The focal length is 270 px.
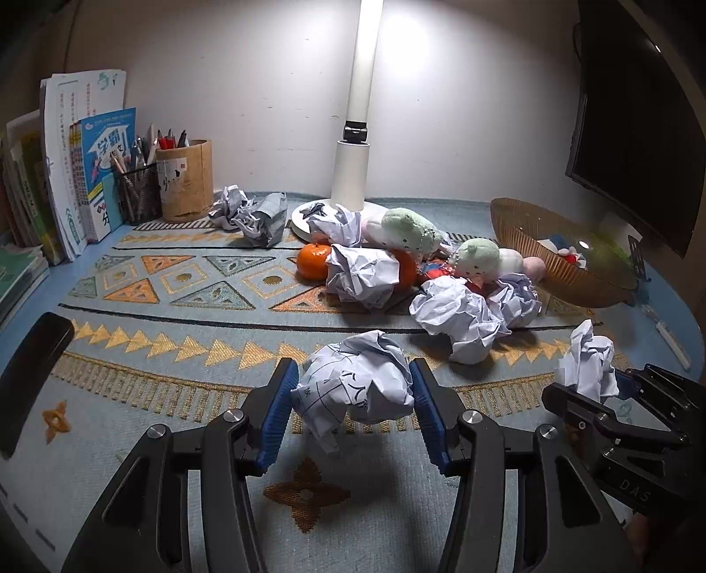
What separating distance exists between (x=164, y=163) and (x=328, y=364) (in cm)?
39.1

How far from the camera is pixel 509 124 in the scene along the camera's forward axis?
360 mm

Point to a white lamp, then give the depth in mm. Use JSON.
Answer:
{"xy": [353, 176], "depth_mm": 351}

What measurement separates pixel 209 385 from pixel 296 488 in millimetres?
89

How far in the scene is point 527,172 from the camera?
1.352ft

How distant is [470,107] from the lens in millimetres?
347

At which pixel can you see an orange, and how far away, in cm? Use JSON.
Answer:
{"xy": [313, 262], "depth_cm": 25.0}

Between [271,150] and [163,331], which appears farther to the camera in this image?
[271,150]

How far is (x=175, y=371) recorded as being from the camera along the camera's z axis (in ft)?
0.525

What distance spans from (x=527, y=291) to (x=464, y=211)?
0.973ft

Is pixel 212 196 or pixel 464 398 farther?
pixel 212 196

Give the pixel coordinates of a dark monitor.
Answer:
(636, 110)

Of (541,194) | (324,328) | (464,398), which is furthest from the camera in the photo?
(541,194)

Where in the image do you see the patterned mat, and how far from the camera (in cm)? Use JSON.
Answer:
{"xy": [177, 352], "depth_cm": 17.4}

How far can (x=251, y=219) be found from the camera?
28.8 cm

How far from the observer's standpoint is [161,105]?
0.302 metres

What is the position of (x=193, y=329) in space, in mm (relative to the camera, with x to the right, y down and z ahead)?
(-128, 29, 195)

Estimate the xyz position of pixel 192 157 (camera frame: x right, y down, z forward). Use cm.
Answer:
(-22.7, -19.7, 30.6)

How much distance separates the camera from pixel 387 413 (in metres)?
0.100

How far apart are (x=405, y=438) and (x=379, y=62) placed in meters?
0.476

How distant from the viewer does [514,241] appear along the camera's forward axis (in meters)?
0.279
